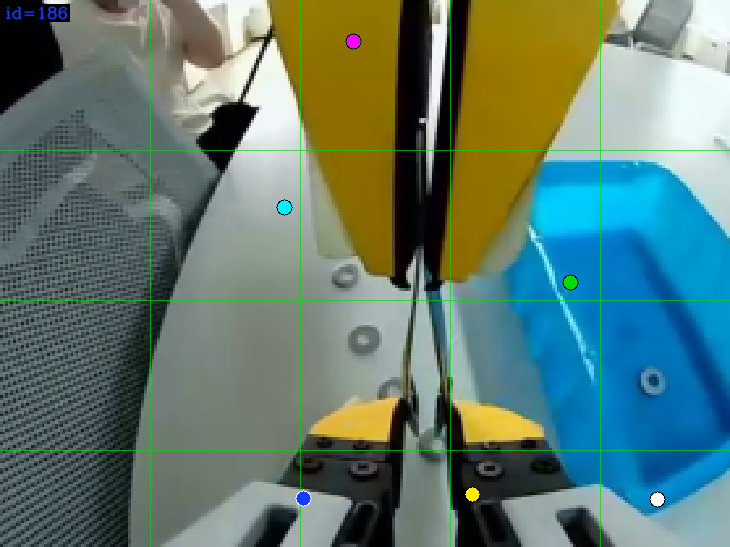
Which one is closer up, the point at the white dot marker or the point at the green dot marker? It's the point at the white dot marker.
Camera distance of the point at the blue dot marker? 2.4 in or so.
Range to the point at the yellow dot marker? I'd say 2.5 in.
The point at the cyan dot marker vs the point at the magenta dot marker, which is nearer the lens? That's the point at the magenta dot marker.
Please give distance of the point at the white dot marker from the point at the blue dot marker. The distance is about 3.7 in.
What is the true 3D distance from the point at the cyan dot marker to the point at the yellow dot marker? Somewhere around 8.8 in.
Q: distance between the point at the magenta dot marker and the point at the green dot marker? They're about 7.2 in apart.
